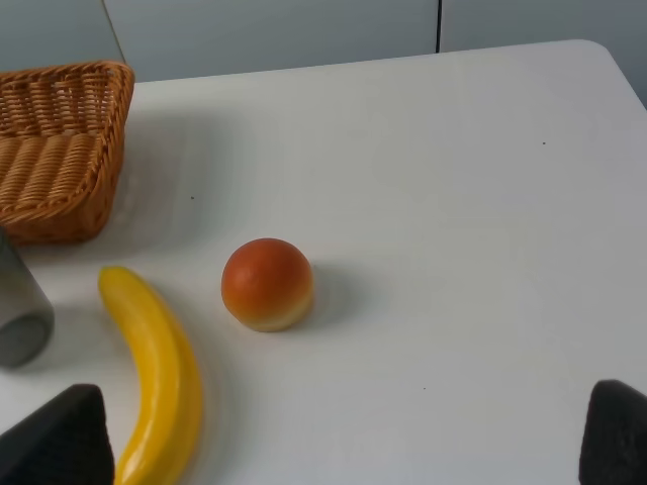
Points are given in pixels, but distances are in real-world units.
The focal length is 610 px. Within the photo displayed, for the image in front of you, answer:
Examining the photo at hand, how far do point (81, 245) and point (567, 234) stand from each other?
0.392 m

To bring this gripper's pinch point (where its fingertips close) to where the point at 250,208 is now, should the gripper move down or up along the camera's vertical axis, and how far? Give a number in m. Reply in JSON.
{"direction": "up", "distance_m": 0.060}

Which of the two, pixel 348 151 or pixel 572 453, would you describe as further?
pixel 348 151

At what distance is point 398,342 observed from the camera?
43.1 cm

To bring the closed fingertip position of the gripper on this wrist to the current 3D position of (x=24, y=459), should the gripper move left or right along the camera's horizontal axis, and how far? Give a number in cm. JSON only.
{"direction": "left", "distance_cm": 4.9}

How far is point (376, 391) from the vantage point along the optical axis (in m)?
0.407

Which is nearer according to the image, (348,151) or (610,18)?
(348,151)

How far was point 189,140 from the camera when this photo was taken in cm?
59.2

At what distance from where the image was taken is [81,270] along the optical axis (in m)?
0.494

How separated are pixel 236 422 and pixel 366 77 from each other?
0.390 meters

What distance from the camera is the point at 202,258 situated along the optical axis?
49.3cm

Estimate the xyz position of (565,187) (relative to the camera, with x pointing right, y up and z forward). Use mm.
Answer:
(201, 48, 521)

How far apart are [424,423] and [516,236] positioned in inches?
6.97

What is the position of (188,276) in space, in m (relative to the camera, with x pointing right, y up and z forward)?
(-0.107, -0.025, 0.483)

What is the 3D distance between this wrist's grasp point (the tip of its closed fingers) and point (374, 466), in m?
0.277

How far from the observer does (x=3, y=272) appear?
1.287ft

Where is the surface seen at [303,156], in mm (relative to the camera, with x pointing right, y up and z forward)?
(-20, 81, 567)

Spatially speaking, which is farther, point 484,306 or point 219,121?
point 219,121

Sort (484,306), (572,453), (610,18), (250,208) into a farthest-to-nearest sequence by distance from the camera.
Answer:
(610,18) → (250,208) → (484,306) → (572,453)

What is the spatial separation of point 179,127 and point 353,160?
179 mm

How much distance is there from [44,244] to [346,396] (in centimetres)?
28.6

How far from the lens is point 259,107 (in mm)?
620

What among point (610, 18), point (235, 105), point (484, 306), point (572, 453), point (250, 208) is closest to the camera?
point (572, 453)

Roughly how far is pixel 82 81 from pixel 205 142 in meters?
0.128

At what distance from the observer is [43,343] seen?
1.461 ft

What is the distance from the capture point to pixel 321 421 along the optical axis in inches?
15.58

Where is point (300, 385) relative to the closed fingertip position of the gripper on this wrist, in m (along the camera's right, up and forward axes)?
(-0.019, -0.065, 0.294)
